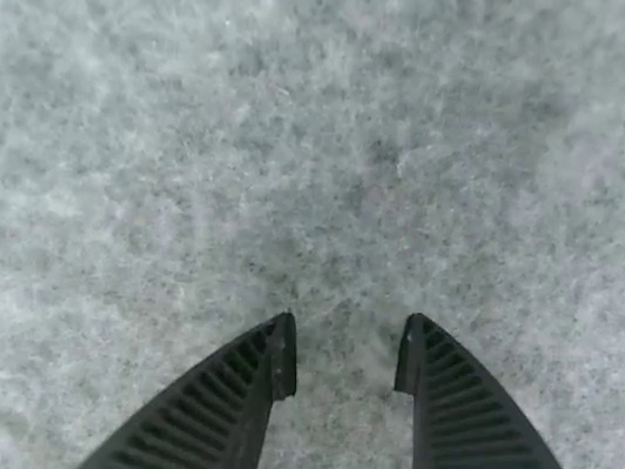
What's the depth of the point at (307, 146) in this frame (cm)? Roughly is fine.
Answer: roughly 12 cm
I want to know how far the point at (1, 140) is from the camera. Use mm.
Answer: roughly 120 mm
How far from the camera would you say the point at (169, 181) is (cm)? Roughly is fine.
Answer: roughly 12 cm
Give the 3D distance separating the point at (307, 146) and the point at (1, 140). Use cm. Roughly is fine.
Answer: roughly 7 cm
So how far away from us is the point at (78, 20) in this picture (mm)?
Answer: roughly 116 mm
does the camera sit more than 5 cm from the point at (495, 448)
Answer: yes
